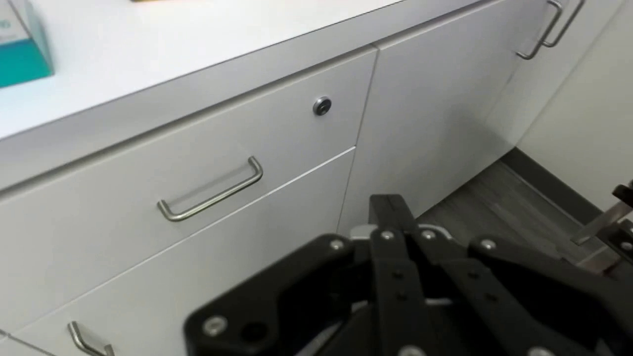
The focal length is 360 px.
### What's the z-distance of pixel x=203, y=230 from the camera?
About 44.4 centimetres.

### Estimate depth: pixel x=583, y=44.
About 95.8 centimetres.

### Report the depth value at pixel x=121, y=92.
About 26.1 centimetres.

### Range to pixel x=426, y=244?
About 12.1 centimetres.

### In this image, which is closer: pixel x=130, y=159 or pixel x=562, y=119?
Pixel x=130, y=159.

